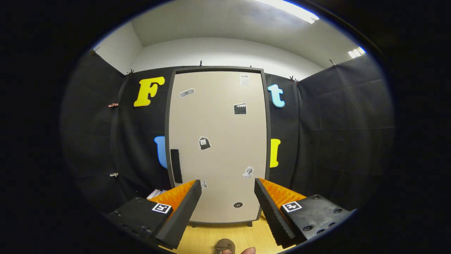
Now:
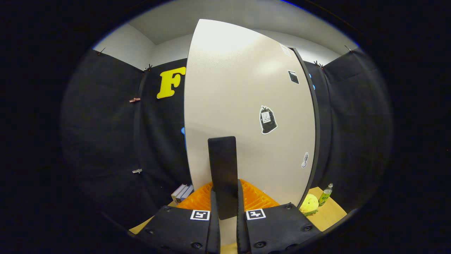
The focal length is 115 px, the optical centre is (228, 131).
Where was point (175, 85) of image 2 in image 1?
[152, 95]
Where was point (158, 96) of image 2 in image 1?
[134, 104]
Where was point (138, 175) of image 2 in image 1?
[115, 179]
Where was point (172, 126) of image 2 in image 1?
[146, 135]
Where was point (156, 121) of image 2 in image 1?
[131, 128]
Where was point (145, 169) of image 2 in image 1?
[121, 173]
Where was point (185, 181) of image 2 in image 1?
[158, 186]
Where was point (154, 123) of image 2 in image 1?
[129, 130]
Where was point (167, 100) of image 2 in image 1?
[142, 108]
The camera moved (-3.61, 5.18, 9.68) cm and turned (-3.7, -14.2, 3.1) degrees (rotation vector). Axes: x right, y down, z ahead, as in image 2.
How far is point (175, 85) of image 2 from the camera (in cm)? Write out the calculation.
Match in image 1: (152, 95)
Lens distortion: too large to triangulate
Depth ≈ 78.0 cm
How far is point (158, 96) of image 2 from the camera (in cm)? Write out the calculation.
Match in image 1: (134, 104)
Lens distortion: too large to triangulate
Depth ≈ 78.2 cm
